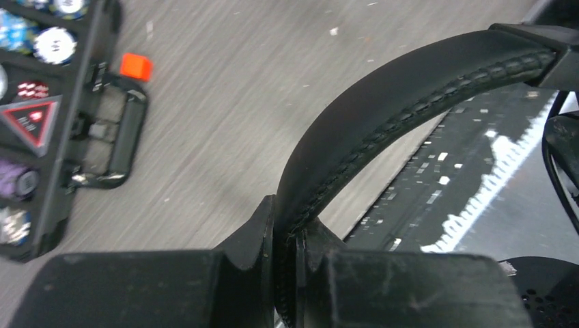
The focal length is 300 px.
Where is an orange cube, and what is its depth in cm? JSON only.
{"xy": [135, 65], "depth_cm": 35.6}
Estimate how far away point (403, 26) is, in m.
0.404
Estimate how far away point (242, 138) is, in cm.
39.3
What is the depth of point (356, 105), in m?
0.085
